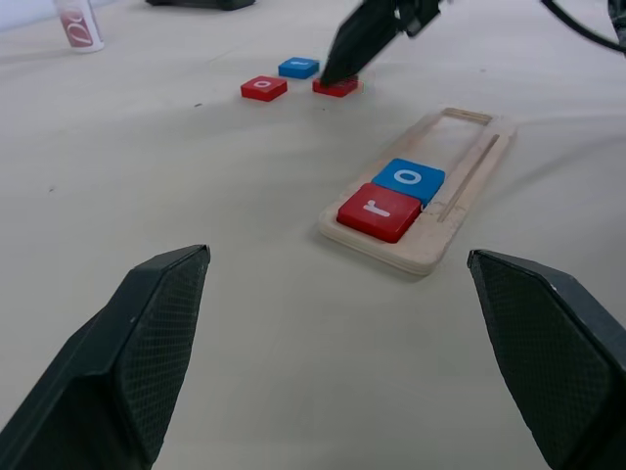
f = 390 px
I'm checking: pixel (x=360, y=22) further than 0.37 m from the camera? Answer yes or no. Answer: no
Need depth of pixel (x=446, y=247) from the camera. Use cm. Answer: Maybe 16.1 cm.
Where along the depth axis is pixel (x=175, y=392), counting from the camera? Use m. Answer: It's about 0.075 m away.
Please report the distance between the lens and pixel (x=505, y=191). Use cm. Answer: Roughly 19.6 cm.
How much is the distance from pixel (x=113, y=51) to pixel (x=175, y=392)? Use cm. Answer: Somewhere around 47.3 cm.
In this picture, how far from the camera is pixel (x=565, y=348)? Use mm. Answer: 64 mm or so.
